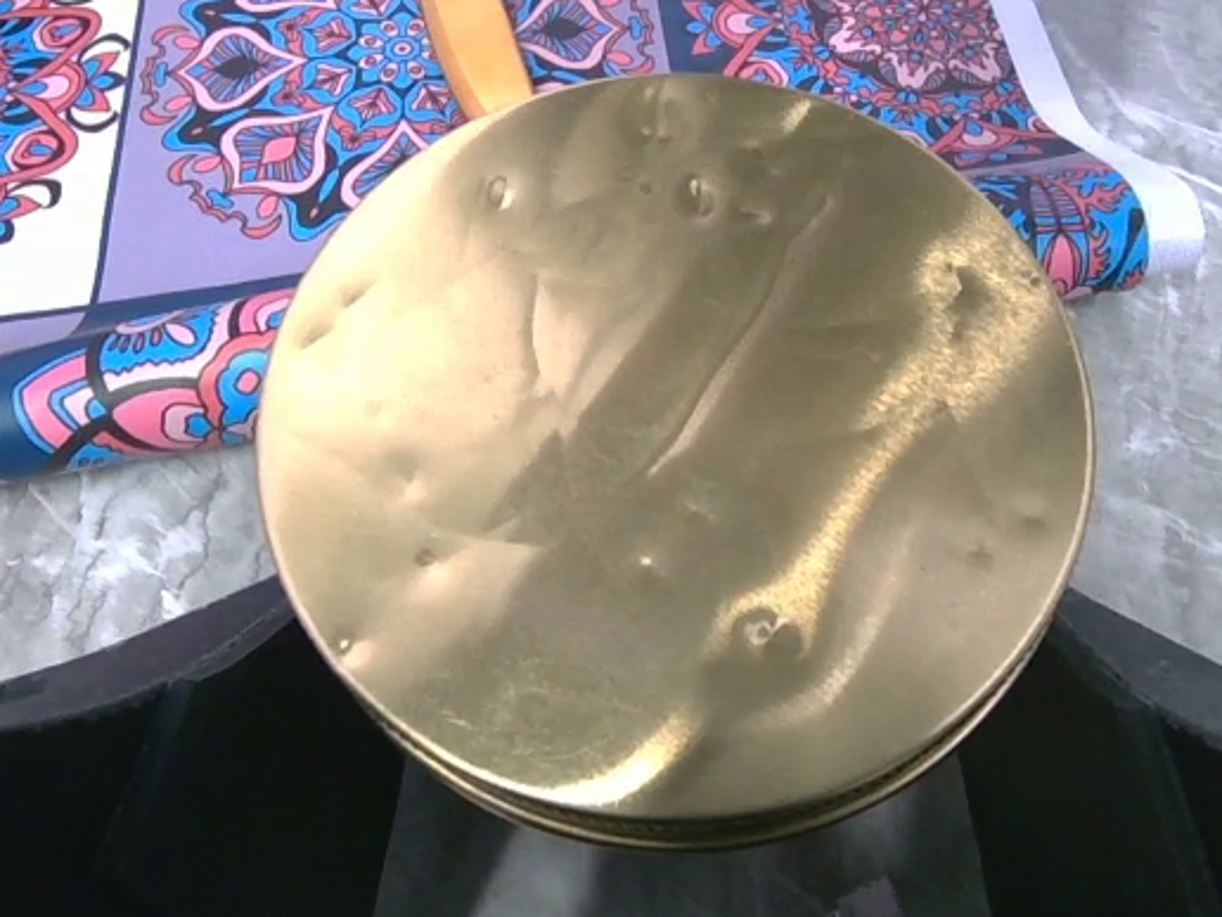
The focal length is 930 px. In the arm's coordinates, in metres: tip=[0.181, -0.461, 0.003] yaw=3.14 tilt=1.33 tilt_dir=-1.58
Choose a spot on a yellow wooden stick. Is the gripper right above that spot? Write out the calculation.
Yellow wooden stick: at (467, 22)
Spot straight below the gripper: (694, 535)
Offset right in the image ~ -0.053 m
Offset up in the image ~ 0.116 m
Image right, in the arm's axes = (cos(yaw), sin(yaw)) = (cos(3.14), sin(3.14)) = (-1.000, 0.002)
Image up, in the arm's axes = (-sin(yaw), cos(yaw)) = (-0.002, -1.000)
Move = offset right * image right + offset up * image up = -0.053 * (-1.000, 0.002) + 0.116 * (-0.002, -1.000) = (0.053, -0.116) m
Goal = tip + move = (0.181, -0.461) + (0.053, -0.116) = (0.234, -0.577) m
Distance to move = sqrt(0.053**2 + (-0.116)**2) = 0.128 m
Lined up (within 0.02 m)? 0.128 >= 0.02, so no
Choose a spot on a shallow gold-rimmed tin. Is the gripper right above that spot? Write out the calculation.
Shallow gold-rimmed tin: at (673, 441)
Spot straight below the gripper: (694, 535)
Offset right in the image ~ -0.001 m
Offset up in the image ~ -0.014 m, ignoring height (the point only appears above the landing spot because of the viewpoint)
Image right, in the arm's axes = (cos(yaw), sin(yaw)) = (cos(3.14), sin(3.14)) = (-1.000, 0.002)
Image up, in the arm's axes = (-sin(yaw), cos(yaw)) = (-0.002, -1.000)
Move = offset right * image right + offset up * image up = -0.001 * (-1.000, 0.002) + (-0.014) * (-0.002, -1.000) = (0.001, 0.014) m
Goal = tip + move = (0.181, -0.461) + (0.001, 0.014) = (0.182, -0.447) m
Distance to move = sqrt(0.001**2 + 0.014**2) = 0.014 m
Lined up (within 0.02 m)? 0.014 < 0.02, so yes
